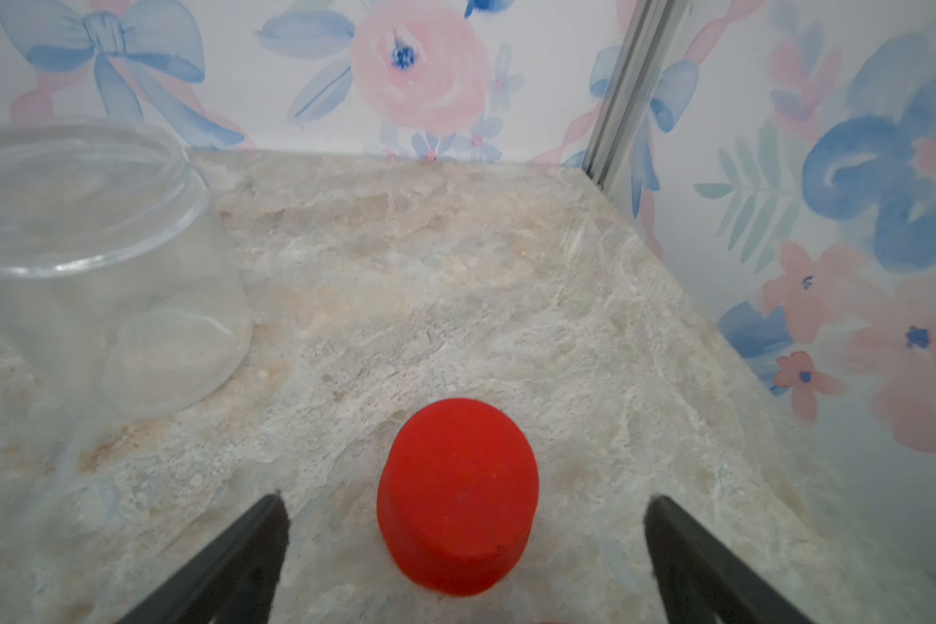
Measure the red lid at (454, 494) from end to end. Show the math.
Physical span ≈ 6.2 cm
Opposite edges: (383, 471), (532, 520)
Apparent span = √((532 - 383)² + (520 - 471)²) = 157 px
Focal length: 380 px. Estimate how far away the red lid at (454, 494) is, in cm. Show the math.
Distance from the camera = focal length × physical span / apparent span = 380 × 6.2 / 157 = 15.0 cm
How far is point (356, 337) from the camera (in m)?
0.23
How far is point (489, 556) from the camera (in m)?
0.14
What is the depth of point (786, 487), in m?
0.21
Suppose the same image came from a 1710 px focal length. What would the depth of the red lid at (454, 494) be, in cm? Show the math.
Distance from the camera = focal length × physical span / apparent span = 1710 × 6.2 / 157 = 67.5 cm
